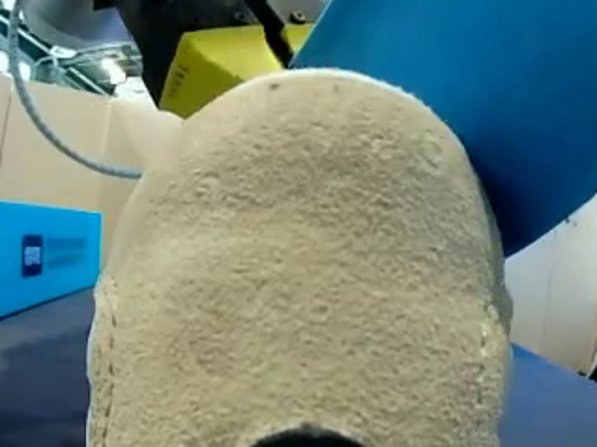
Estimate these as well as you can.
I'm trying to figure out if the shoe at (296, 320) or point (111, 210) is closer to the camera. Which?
the shoe at (296, 320)
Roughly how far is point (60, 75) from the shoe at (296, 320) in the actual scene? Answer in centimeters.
605.7 cm
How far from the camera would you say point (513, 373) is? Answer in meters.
0.315 m
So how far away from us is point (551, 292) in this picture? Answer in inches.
87.1 in
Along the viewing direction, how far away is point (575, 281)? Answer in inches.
89.6 in
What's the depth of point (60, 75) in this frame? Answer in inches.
181.7 in
